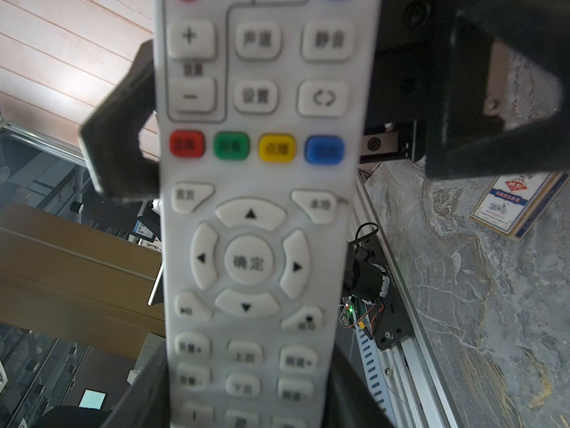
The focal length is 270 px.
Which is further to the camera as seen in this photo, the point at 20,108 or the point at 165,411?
the point at 20,108

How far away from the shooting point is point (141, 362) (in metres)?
2.399

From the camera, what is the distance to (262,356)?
0.259 feet

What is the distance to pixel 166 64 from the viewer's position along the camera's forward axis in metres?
0.060

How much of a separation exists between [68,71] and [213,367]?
78.8 centimetres

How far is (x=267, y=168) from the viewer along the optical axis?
0.067 metres

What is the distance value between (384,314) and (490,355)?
15.5 centimetres

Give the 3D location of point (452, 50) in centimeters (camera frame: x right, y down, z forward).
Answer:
(5.2, -4.9, 9.3)

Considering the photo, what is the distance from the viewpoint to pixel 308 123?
66 millimetres

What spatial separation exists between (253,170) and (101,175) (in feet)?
0.111

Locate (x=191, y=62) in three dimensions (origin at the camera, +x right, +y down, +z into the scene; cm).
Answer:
(-2.2, -3.4, 6.0)

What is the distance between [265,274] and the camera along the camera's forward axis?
74 millimetres

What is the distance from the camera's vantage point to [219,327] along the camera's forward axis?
3.00 inches

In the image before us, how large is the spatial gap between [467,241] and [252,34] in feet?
1.508

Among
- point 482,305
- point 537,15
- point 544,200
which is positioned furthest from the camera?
point 482,305

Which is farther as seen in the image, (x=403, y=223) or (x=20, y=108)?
(x=20, y=108)

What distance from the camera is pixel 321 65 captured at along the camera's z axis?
6.2cm

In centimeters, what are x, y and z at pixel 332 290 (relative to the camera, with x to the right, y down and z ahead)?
(1.2, 1.9, 7.7)

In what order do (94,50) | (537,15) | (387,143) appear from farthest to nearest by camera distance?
(94,50), (387,143), (537,15)

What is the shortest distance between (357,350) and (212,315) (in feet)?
1.744

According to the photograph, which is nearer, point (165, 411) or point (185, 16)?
point (185, 16)

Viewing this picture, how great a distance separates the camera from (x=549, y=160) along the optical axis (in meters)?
0.060
